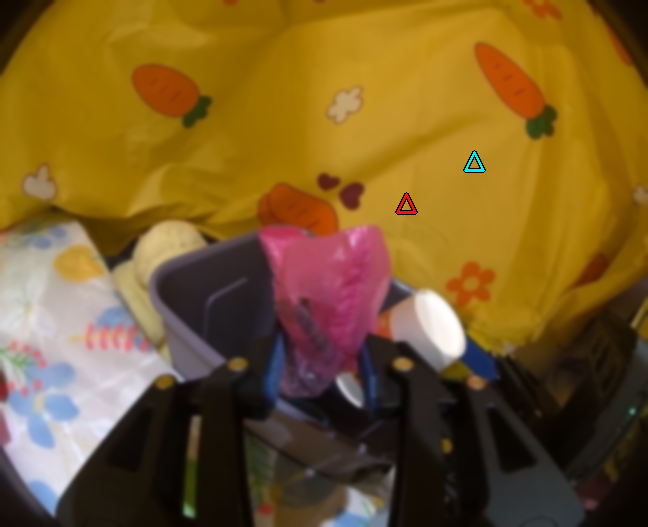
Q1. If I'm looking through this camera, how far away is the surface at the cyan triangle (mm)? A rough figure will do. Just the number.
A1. 288

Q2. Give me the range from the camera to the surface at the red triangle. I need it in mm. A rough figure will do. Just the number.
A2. 366

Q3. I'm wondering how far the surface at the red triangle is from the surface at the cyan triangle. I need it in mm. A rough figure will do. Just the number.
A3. 130

